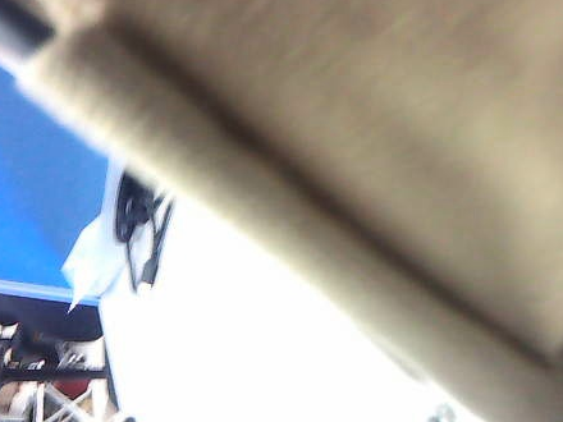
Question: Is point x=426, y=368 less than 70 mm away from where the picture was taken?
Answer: no

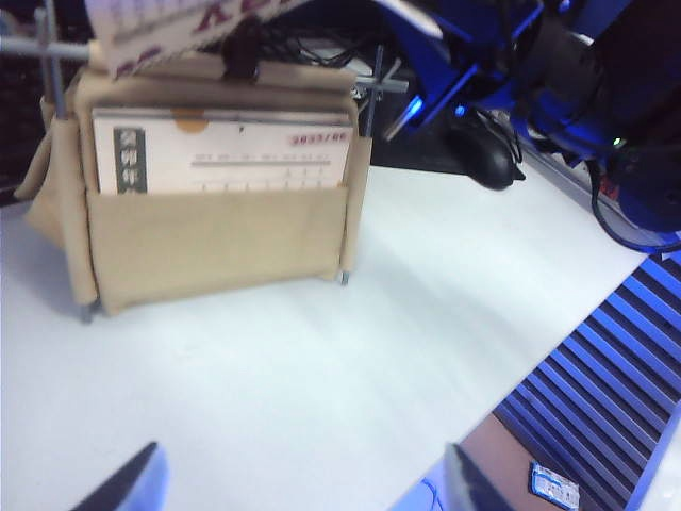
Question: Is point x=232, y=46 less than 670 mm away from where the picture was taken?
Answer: yes

